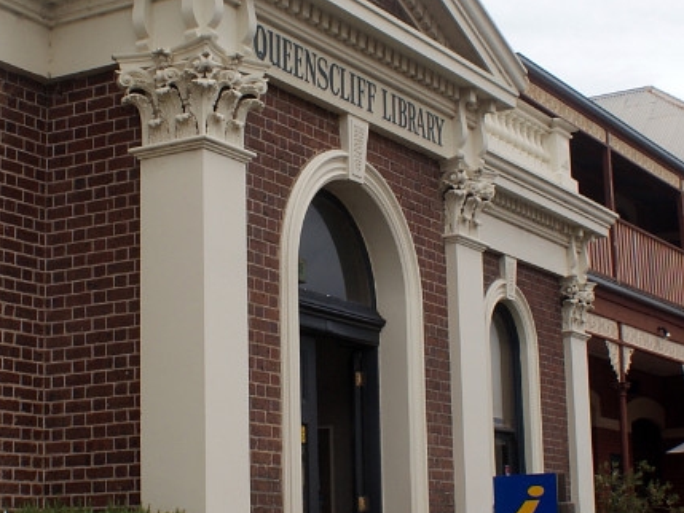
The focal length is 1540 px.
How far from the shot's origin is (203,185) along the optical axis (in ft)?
32.2

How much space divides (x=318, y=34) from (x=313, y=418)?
9.24ft

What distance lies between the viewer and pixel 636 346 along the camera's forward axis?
22.9m

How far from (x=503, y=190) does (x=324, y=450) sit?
13.8 ft

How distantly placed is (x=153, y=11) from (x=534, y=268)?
23.2ft

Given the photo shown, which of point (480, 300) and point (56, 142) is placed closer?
point (56, 142)

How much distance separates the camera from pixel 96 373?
1004cm

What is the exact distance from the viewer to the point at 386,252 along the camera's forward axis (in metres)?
12.2

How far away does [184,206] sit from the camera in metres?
9.87

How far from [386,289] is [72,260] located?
2879 mm

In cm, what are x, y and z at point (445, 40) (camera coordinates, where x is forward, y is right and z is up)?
(1307, 88, 184)

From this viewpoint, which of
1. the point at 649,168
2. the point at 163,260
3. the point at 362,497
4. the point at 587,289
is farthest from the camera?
the point at 649,168

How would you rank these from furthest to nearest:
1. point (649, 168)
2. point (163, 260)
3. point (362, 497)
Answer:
point (649, 168) → point (362, 497) → point (163, 260)

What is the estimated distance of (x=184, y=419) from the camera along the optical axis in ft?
31.4

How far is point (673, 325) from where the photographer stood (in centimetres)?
2442

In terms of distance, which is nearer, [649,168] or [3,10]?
[3,10]

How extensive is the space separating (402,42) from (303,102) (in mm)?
1112

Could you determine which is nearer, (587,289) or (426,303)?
(426,303)

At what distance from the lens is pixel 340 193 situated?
12.0 m

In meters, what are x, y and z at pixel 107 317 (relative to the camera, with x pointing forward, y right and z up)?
(10.08, -1.50, -0.40)

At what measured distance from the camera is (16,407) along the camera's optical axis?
32.8 ft

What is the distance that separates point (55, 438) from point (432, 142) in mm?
4247

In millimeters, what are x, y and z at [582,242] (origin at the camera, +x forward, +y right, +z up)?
(17194, 2707, 153)
